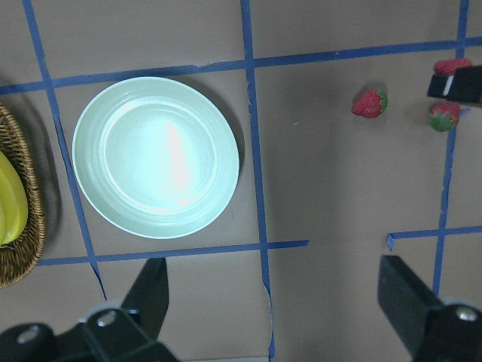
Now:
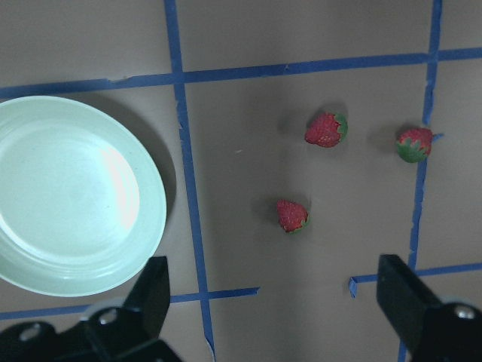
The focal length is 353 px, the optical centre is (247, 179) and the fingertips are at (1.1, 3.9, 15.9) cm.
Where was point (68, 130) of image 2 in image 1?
[163, 105]
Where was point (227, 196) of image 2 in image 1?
[285, 160]
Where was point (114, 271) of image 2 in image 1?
[194, 220]
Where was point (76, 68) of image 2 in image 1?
[171, 56]
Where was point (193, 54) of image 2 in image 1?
[261, 44]
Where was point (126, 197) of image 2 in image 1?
[206, 160]
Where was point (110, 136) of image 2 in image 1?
[196, 109]
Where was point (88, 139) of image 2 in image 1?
[178, 112]
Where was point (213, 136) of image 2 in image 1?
[276, 110]
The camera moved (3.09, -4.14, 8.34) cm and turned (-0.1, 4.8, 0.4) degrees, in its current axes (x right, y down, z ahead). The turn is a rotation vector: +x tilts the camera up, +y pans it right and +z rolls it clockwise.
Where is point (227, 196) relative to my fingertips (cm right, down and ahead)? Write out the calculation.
In image 1: (285, 160)
Lens distortion: small
With the camera's turn undone = (285, 160) rotated by (0.1, -4.8, -0.4) degrees = (255, 159)
Disparity in y = 159 - 196 = -37 px
Pixels from centre = 159 - 179 = -20 px
Depth = (focal length * move down - pixels from centre * move ahead) / disparity = (353 * (-4.14) - (-20) * 8.34) / (-37) = (-1461.42 - (-166.8)) / (-37) = -1294.62 / (-37) = 35.0 cm
Right of the camera = (x - centre x) * depth / focal length = (227 - 247) * 35.0 / 353 = -2.0 cm
Down from the camera = (y - centre y) * depth / focal length = (196 - 179) * 35.0 / 353 = 1.7 cm
Offset = (right, down, depth) - fingertips = (-2.0, 1.7, 35.0) - (1.1, 3.9, 15.9) = (-3.1, -2.2, 19.1) cm
Would closing now pinch that exact spot? no
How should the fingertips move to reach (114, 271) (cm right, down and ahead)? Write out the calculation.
In image 1: (194, 220)
Lens distortion: small
With the camera's turn undone = (194, 220) rotated by (0.1, -4.8, -0.4) degrees = (164, 221)
Disparity in x = 164 - 114 = 50 px
Pixels from centre = 164 - 247 = -83 px
Depth = (focal length * move right - pixels from centre * move ahead) / disparity = (353 * 3.09 - (-83) * 8.34) / 50 = (1090.77 - (-692.22)) / 50 = 1782.99 / 50 = 35.7 cm
Right of the camera = (x - centre x) * depth / focal length = (114 - 247) * 35.7 / 353 = -13.5 cm
Down from the camera = (y - centre y) * depth / focal length = (271 - 179) * 35.7 / 353 = 9.3 cm
Offset = (right, down, depth) - fingertips = (-13.5, 9.3, 35.7) - (1.1, 3.9, 15.9) = (-14.6, 5.4, 19.8) cm
Would closing now pinch that exact spot? no
